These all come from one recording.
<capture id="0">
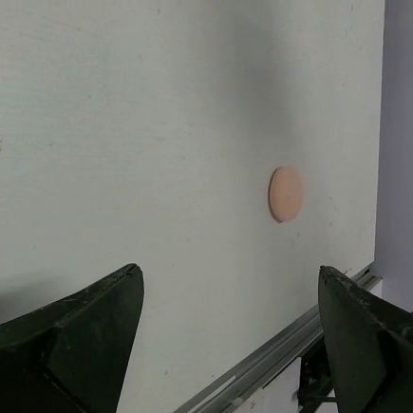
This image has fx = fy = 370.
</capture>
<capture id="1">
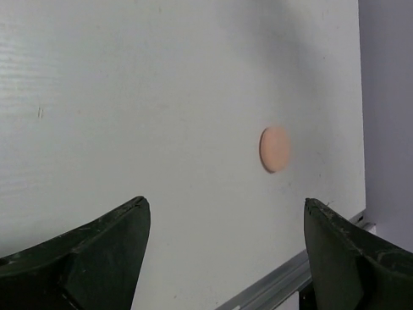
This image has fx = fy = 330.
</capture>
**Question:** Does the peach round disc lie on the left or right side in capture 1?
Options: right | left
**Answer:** right

